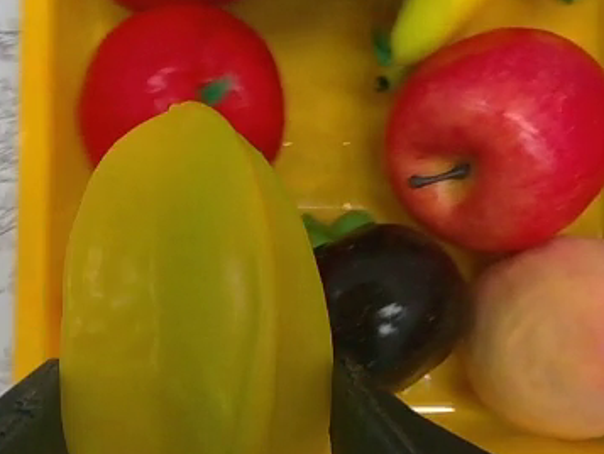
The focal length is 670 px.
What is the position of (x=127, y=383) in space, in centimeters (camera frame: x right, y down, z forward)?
(-3.2, 2.9, 11.8)

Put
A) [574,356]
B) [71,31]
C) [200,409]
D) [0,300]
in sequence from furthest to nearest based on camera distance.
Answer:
[0,300] → [71,31] → [574,356] → [200,409]

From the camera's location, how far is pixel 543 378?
0.224m

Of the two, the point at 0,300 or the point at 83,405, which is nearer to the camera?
the point at 83,405

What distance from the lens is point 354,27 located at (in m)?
0.298

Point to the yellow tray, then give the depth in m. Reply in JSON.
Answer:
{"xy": [43, 131], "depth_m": 0.222}

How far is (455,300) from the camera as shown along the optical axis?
0.761ft

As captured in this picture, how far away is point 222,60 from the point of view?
225 mm

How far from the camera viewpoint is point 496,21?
0.975 feet

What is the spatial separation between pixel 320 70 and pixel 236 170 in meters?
0.181

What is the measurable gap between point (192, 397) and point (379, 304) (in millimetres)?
120

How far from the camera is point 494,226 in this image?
0.241 meters

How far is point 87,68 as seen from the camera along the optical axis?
258mm

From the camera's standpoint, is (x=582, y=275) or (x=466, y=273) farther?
(x=466, y=273)

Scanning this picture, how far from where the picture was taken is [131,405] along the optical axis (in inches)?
4.64

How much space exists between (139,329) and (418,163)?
0.154 m

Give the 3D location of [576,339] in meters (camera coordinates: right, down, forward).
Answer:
(0.086, 0.036, 0.220)

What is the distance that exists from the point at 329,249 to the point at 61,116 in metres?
0.106
